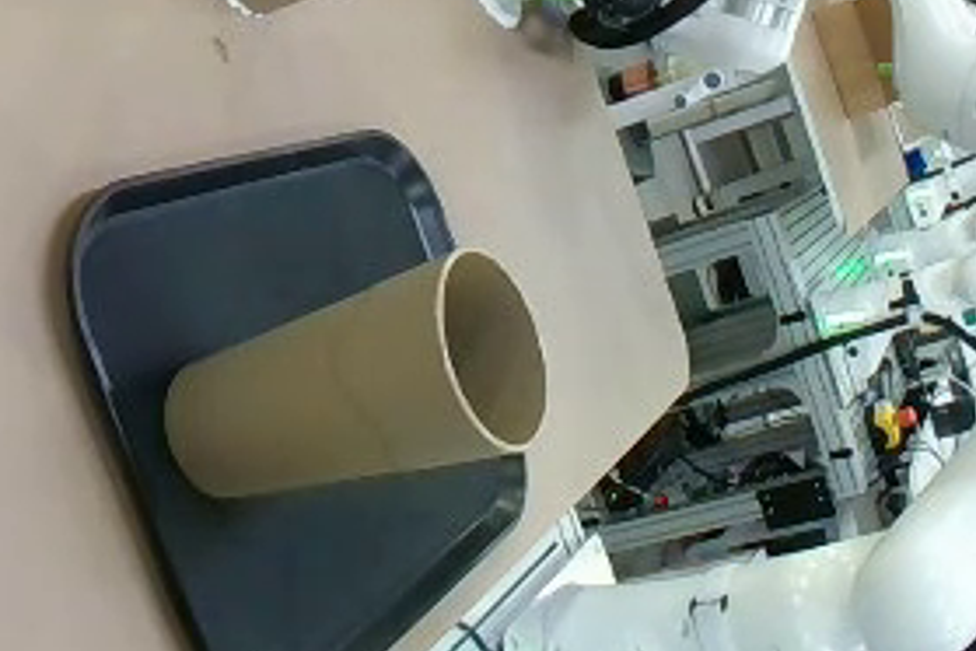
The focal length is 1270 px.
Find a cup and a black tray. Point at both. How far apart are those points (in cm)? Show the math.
Cup: pixel (404, 376), depth ≈ 48.9 cm
Black tray: pixel (302, 582), depth ≈ 61.4 cm
Gap in the image plane ≈ 13.0 cm
Depth gap = 61.4 − 48.9 = 12.5 cm
Straight-line distance = √(gap in the image plane² + depth gap²) = √(13.0² + 12.5²) = 18.0 cm
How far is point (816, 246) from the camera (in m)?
2.836
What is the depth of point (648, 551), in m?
2.731
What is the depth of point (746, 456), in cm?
292.2
